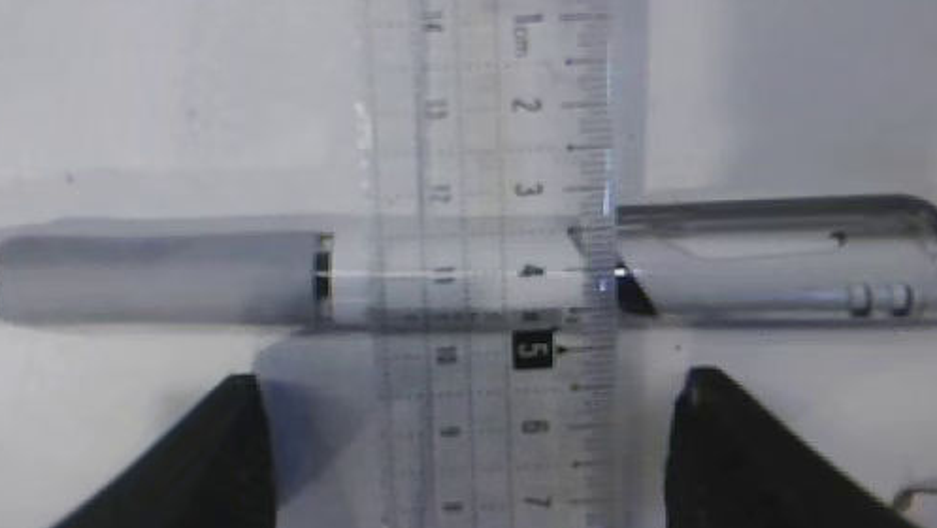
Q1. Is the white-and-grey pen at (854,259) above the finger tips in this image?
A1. Yes.

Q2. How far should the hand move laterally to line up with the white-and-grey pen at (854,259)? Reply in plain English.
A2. Approximately 4.9 cm to the right.

